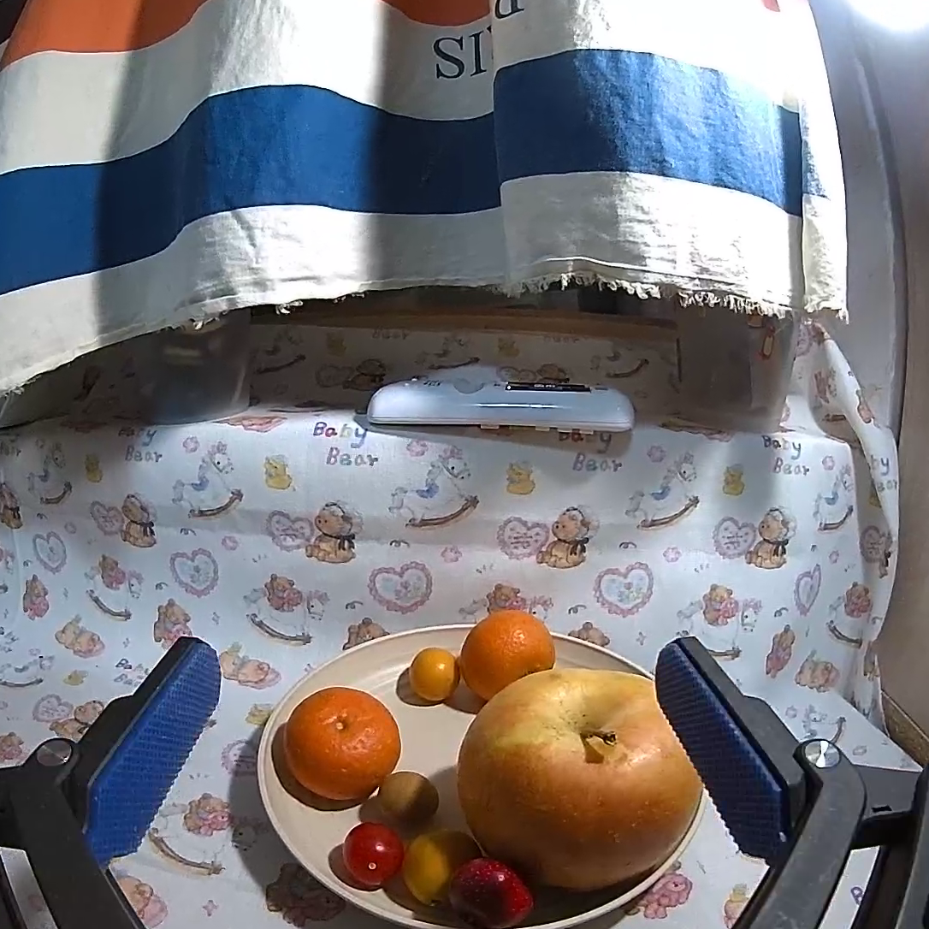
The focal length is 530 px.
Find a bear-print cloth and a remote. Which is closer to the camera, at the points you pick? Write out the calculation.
Bear-print cloth: at (353, 528), depth ~ 28.9 cm
Remote: at (500, 407), depth ~ 26.2 cm
Comparison: 26.2 < 28.9
Answer: remote
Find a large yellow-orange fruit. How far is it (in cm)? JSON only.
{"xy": [576, 776], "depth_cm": 12.9}
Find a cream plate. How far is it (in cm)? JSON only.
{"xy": [303, 818], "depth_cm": 17.6}
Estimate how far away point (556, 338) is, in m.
0.391
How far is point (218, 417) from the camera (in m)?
0.306
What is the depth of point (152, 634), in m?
0.303
